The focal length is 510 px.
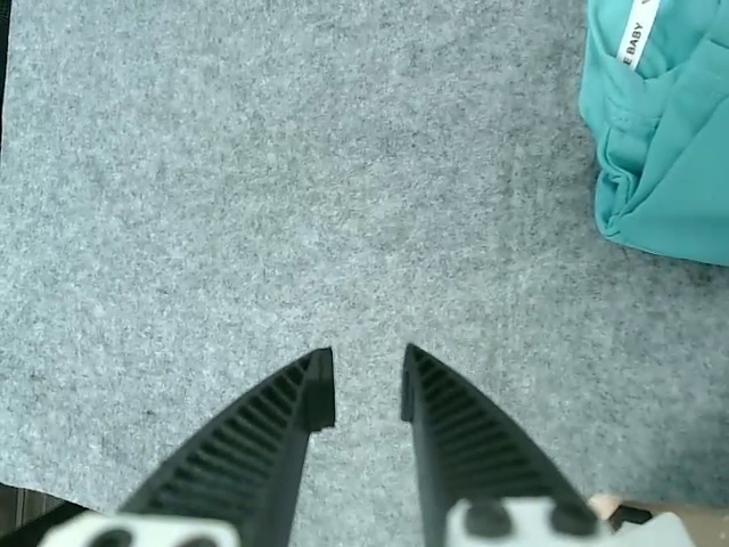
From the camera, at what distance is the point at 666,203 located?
20.9 centimetres

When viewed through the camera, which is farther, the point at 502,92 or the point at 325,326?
the point at 325,326

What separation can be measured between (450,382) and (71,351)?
1.113 feet

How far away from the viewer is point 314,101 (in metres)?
0.30

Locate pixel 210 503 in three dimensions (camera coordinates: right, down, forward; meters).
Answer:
(-0.024, 0.036, 0.082)

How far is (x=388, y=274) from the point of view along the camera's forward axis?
282mm

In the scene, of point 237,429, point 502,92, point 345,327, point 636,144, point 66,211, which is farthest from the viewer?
point 66,211

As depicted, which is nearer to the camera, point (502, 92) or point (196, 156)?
point (502, 92)

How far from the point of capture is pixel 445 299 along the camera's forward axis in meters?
0.27

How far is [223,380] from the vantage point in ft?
1.05

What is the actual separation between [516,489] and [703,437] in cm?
19.9

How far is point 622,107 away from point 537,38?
0.06 metres

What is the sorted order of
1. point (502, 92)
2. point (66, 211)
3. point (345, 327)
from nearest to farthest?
point (502, 92)
point (345, 327)
point (66, 211)

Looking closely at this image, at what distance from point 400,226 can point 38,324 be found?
0.928 feet

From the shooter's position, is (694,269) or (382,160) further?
(382,160)

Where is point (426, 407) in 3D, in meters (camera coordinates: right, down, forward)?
(0.013, 0.027, 0.107)

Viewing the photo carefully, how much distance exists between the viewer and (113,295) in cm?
35.3

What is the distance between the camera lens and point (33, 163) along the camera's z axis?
381mm

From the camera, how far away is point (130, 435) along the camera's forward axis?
0.35 metres

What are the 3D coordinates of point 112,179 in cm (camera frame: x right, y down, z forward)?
(-17.1, -6.5, 35.3)

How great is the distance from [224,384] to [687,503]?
9.86 inches

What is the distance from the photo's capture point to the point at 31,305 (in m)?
0.38

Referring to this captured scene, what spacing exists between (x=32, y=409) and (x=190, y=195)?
20.6cm
